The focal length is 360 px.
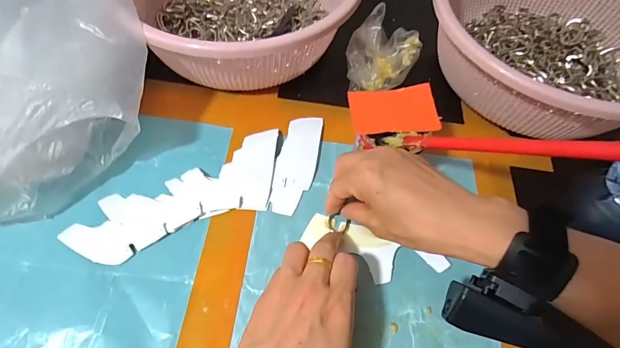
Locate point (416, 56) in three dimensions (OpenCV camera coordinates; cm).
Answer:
(11.9, -13.3, 40.6)

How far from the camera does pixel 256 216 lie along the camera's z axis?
0.351 meters

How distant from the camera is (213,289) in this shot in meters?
0.314

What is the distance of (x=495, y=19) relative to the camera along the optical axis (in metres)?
0.499

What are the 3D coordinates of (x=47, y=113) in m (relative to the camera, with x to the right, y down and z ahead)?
(-0.205, -0.047, 0.282)

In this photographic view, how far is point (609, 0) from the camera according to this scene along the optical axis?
0.470 m

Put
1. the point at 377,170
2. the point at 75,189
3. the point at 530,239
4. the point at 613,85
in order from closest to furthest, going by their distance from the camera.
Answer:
the point at 530,239 < the point at 377,170 < the point at 75,189 < the point at 613,85

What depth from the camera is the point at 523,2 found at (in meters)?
0.517

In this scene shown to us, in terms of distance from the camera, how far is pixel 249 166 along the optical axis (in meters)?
0.374

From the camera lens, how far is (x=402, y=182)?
0.261 m

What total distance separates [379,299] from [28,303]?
290 mm

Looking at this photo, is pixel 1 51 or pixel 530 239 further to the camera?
pixel 1 51

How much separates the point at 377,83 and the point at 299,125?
101 mm

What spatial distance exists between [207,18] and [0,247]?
33.8 cm

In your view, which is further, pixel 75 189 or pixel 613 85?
pixel 613 85

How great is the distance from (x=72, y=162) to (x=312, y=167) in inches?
8.88

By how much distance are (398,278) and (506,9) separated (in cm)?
42.7

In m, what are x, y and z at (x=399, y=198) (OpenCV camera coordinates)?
(0.063, 0.017, 0.257)

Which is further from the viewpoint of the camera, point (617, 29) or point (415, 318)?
point (617, 29)

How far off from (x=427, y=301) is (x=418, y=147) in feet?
0.438

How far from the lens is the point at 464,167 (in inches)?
15.53

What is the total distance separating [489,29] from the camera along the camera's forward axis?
46.8cm

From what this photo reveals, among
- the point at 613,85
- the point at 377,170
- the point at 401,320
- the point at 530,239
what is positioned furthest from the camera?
the point at 613,85
